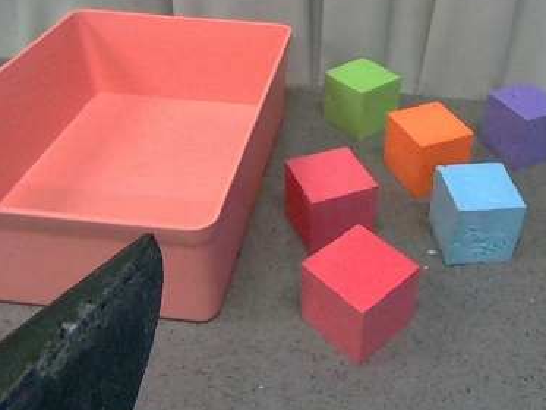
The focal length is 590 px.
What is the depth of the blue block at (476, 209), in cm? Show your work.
Physical size ~ 8.1 cm
Edge pixels: (474, 165), (480, 261)
Size in the image = sqrt((480 - 474)**2 + (261 - 165)**2) = 96 px
Distance = focal length * physical size / size in the image = 590 * 8.1 / 96 = 49.8 cm
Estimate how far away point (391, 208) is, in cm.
54.7
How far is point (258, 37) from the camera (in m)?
0.631
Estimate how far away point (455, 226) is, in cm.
46.3
